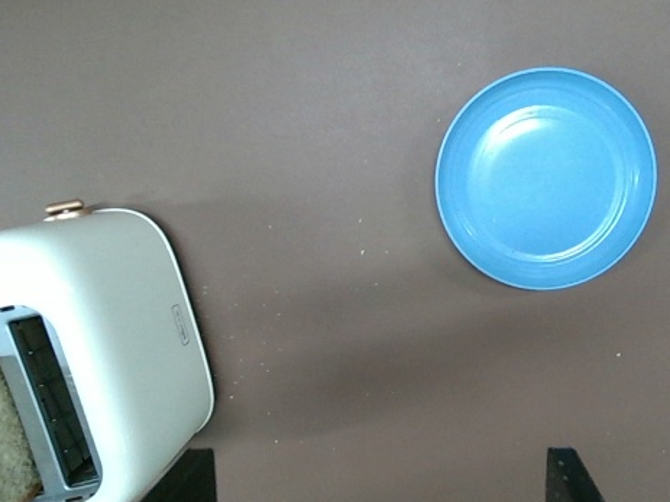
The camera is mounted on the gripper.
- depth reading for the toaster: 38.3 centimetres
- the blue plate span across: 19.8 centimetres
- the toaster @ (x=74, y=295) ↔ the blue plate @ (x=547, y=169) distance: 39.3 centimetres
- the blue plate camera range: 51.4 centimetres
